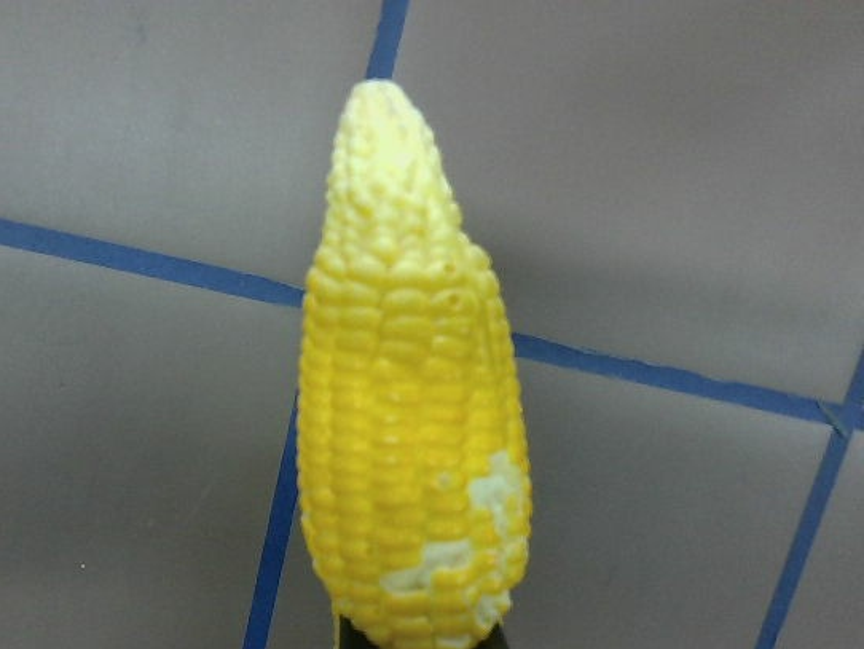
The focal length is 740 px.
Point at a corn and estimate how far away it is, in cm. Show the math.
Location: (412, 447)
Opposite edges: (298, 429), (522, 416)
Apparent span = sqrt((522 - 298)**2 + (429 - 416)**2) = 224 px
Real span ~ 4.1 cm
Distance from the camera = focal length * real span / apparent span = 740 * 4.1 / 224 = 13.5 cm
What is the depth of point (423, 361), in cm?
12.7
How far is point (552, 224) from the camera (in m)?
0.30
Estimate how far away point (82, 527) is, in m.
0.32
